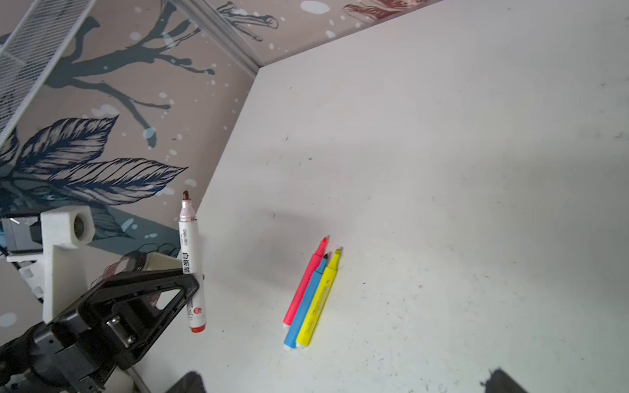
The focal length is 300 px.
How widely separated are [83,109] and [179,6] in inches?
11.87

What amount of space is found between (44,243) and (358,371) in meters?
0.30

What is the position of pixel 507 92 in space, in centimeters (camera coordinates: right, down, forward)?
(22.1, -11.1, 32.6)

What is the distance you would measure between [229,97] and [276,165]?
353 mm

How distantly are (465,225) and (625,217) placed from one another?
0.12 m

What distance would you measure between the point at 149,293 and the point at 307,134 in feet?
1.19

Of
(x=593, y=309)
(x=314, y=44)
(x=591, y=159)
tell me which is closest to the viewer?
(x=593, y=309)

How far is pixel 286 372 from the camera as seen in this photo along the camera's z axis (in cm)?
37.3

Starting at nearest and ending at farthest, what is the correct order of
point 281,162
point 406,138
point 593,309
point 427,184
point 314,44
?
point 593,309 < point 427,184 < point 406,138 < point 281,162 < point 314,44

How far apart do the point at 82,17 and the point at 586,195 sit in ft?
2.52

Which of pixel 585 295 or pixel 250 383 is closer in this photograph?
pixel 585 295

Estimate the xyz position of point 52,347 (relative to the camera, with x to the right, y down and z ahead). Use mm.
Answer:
(-195, 107, 241)

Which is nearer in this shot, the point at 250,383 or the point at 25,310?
the point at 250,383

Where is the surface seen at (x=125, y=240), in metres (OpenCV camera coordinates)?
(-0.405, 0.091, 0.693)

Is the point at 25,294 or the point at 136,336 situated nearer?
the point at 136,336

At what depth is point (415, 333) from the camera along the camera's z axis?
28.6cm

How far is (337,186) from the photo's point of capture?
0.45m

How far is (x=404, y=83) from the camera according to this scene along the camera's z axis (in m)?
0.44

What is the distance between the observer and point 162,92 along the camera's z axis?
731 millimetres

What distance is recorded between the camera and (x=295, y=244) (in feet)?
1.50

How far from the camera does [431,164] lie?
0.35 metres

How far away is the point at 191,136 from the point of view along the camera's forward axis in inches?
30.60

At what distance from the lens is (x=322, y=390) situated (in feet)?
1.08
